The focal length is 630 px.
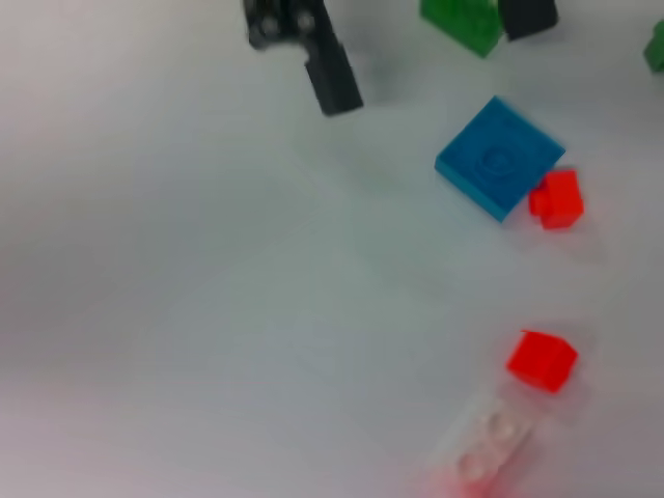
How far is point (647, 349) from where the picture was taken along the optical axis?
21.1cm

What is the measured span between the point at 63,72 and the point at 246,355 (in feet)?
0.437

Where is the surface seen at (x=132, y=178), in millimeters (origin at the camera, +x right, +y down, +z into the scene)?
(-76, -27, 235)

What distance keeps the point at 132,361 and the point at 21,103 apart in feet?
0.366

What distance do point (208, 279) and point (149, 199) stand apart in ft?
0.125

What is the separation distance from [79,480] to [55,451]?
1.3 centimetres

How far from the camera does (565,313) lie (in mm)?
215

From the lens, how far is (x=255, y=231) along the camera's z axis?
227 millimetres

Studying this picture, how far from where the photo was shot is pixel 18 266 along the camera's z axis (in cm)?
22.9

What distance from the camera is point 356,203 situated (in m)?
0.228

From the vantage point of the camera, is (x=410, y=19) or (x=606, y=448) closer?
(x=606, y=448)

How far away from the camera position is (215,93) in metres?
0.241

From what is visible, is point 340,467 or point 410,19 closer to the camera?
point 340,467

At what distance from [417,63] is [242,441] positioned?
0.151m

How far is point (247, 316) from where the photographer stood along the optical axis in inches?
8.64

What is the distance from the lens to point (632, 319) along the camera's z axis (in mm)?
213

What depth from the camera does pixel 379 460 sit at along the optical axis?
206 millimetres

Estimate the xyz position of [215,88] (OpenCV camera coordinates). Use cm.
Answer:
(-4.7, -6.3, 24.2)

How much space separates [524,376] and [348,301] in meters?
0.063

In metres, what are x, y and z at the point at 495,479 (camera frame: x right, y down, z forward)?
(0.050, 0.073, 0.203)
